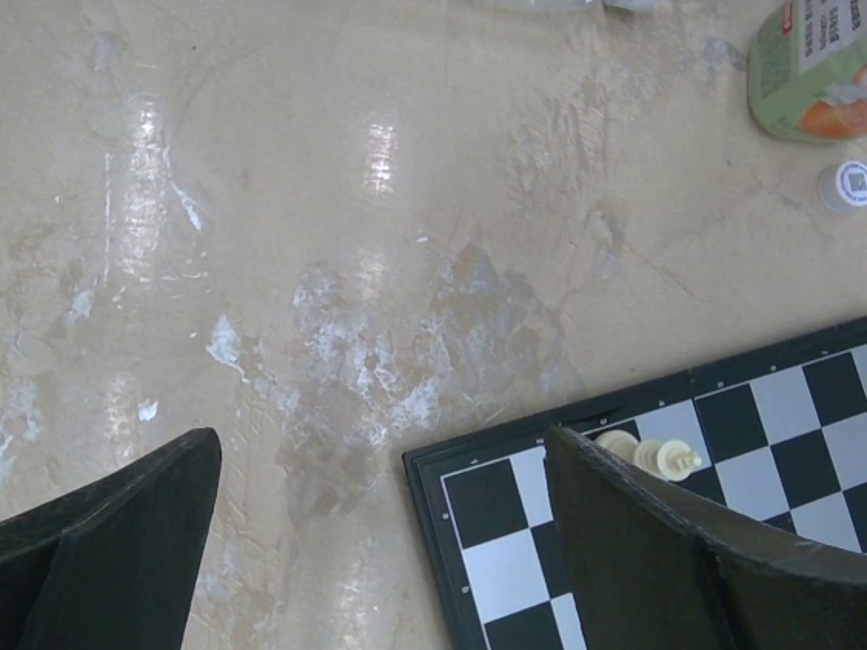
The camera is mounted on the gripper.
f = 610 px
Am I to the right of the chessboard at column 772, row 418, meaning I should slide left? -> no
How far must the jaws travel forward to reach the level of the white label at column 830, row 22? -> 25.1 centimeters
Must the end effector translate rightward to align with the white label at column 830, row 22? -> yes
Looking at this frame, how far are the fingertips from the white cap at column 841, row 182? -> 37.2 centimeters
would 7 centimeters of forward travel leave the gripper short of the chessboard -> yes
